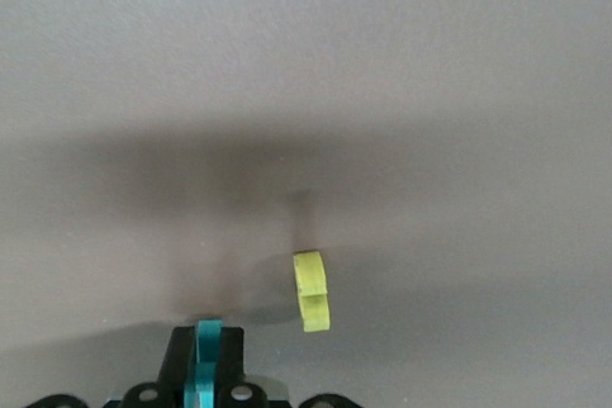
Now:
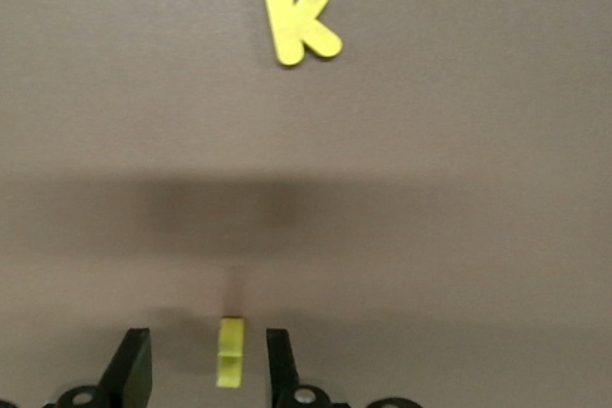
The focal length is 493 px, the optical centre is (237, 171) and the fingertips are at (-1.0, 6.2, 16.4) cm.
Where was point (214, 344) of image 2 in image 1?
[292, 284]
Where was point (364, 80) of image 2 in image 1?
out of view
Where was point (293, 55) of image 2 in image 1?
out of view
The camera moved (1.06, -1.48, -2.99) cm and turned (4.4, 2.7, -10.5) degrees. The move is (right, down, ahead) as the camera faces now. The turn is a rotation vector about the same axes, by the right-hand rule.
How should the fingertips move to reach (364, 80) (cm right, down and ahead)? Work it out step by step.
Same point in image 1: out of view, so can't triangulate
Depth by eye ~ 17.6 cm
Right of the camera = (x - centre x) * depth / focal length = (364 - 237) * 17.6 / 493 = 4.5 cm
Down from the camera = (y - centre y) * depth / focal length = (80 - 171) * 17.6 / 493 = -3.2 cm
Offset = (right, down, depth) - fingertips = (4.5, -3.2, 17.6) - (-1.0, 6.2, 16.4) = (5.5, -9.4, 1.2) cm
Is that point where the fingertips would close? no
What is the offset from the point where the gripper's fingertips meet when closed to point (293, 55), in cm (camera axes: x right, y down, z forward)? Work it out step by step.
Same point in image 1: out of view, so can't triangulate
Depth by eye ~ 16.8 cm
Right of the camera = (x - centre x) * depth / focal length = (293 - 237) * 16.8 / 493 = 1.9 cm
Down from the camera = (y - centre y) * depth / focal length = (55 - 171) * 16.8 / 493 = -4.0 cm
Offset = (right, down, depth) - fingertips = (1.9, -4.0, 16.8) - (-1.0, 6.2, 16.4) = (2.9, -10.2, 0.4) cm
Is that point where the fingertips would close? no
